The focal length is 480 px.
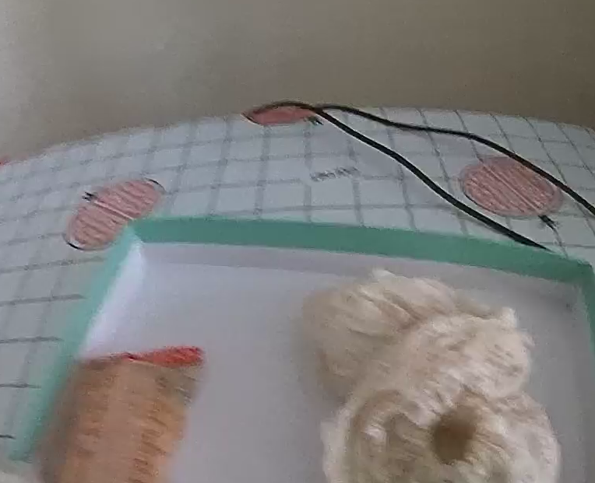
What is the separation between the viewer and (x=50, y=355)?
0.780 ft

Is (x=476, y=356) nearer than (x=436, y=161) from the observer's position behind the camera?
Yes

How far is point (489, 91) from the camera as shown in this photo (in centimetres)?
45.2

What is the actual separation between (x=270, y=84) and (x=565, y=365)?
0.359 m

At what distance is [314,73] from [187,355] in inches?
13.01

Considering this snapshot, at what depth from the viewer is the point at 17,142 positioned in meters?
0.445

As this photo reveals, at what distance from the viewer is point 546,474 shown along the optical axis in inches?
5.17

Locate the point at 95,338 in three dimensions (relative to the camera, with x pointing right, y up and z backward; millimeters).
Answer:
(-98, -44, -214)

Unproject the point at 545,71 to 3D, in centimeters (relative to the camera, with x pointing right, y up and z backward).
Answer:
(25.5, 19.3, -43.4)

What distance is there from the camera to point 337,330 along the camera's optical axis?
179 mm

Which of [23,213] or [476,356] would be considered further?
[23,213]

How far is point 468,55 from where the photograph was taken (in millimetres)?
432

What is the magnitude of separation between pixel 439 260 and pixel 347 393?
9.0cm

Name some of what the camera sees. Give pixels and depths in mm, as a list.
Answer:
- green-rimmed tray (344, 242): 238 mm

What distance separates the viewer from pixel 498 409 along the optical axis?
0.145 meters

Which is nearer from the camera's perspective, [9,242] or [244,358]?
[244,358]

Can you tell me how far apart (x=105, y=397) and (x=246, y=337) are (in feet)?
0.235

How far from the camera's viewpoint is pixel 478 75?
0.443m
